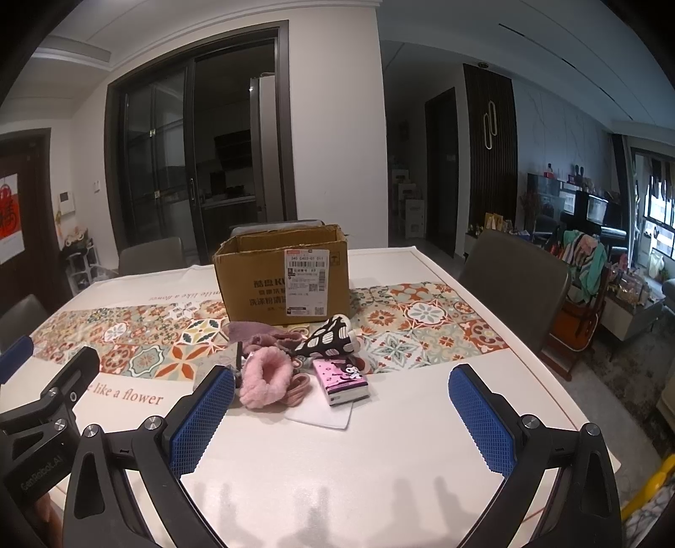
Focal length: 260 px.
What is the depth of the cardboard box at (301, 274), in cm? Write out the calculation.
Actual size: about 22.7 cm
Opposite edges: (218, 283), (348, 270)
Size in the image = sqrt((348 - 218)^2 + (283 - 270)^2) = 131 px
Distance from the camera = focal length * actual size / size in the image = 260 * 22.7 / 131 = 45.1 cm
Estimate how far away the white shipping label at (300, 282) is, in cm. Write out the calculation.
Actual size: about 7.2 cm
Opposite edges: (285, 282), (327, 282)
Size in the image = 327 - 285 = 42 px
Distance from the camera = focal length * actual size / size in the image = 260 * 7.2 / 42 = 44.6 cm
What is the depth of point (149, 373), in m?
0.34
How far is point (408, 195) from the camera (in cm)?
363.3
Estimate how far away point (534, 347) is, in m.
0.38
